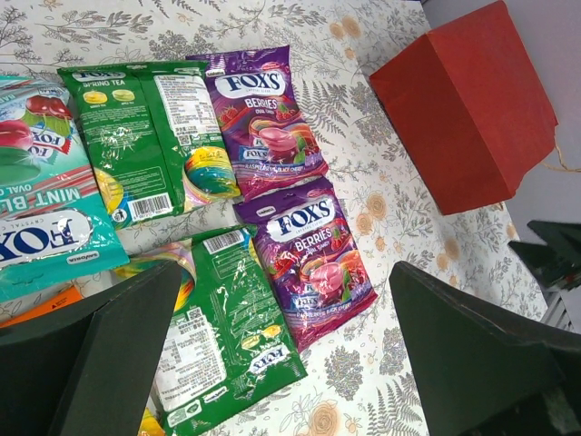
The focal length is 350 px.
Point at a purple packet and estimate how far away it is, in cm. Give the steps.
Pixel: (307, 250)
Endpoints: (280, 191), (341, 324)
Size in pixels = sqrt((341 - 280)^2 + (324 - 191)^2) = 146 px
Actual size: about 17.2 cm
Depth = focal length * actual size / size in pixels = 350 * 17.2 / 146 = 41.2 cm
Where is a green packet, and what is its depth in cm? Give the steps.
Pixel: (158, 156)
Endpoints: (131, 64), (169, 214)
Size in pixels = sqrt((169 - 131)^2 + (214 - 64)^2) = 155 px
Actual size: about 14.6 cm
Depth = focal length * actual size / size in pixels = 350 * 14.6 / 155 = 33.0 cm
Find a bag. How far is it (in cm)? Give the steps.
Pixel: (57, 233)
Endpoints: (64, 88), (64, 281)
Size in pixels = 281 - 88 = 193 px
Actual size: about 16.2 cm
Depth = focal length * actual size / size in pixels = 350 * 16.2 / 193 = 29.4 cm
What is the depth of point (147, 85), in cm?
32.8
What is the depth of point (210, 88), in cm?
38.1
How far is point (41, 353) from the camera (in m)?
0.067
